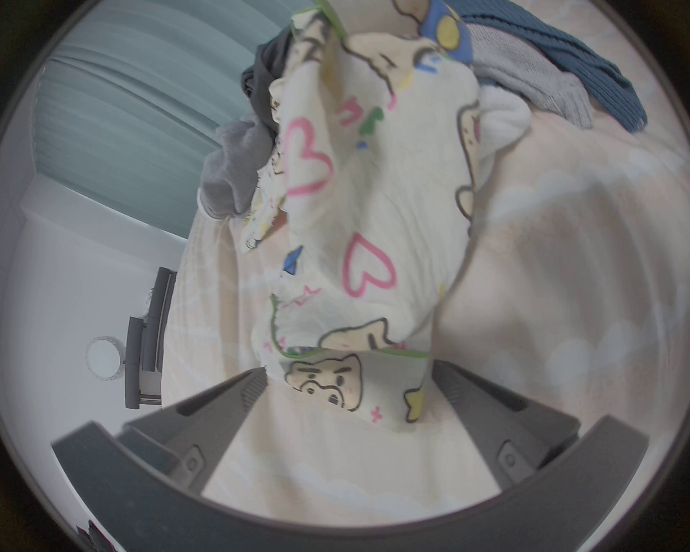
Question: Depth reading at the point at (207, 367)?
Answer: around 0.206 metres

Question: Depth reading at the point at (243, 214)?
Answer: around 0.255 metres

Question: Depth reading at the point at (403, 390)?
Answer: around 0.069 metres

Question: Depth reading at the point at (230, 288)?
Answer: around 0.200 metres

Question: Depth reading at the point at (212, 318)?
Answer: around 0.228 metres

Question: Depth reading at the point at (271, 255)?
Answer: around 0.171 metres

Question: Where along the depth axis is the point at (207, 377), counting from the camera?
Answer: around 0.200 metres

